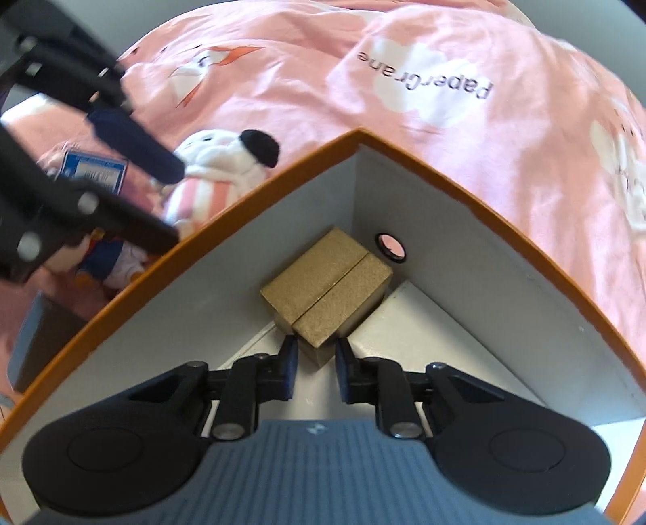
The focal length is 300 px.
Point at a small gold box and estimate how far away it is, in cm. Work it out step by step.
Location: (333, 286)
Edge pixels: (288, 332), (364, 248)
Span in the image = √((364 − 288)² + (332 − 248)²) = 113 px
Real span ≈ 6.1 cm
Depth = focal length × real span / span in the image = 300 × 6.1 / 113 = 16.2 cm
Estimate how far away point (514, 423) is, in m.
0.052
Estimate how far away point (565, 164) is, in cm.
21.5
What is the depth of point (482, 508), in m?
0.032
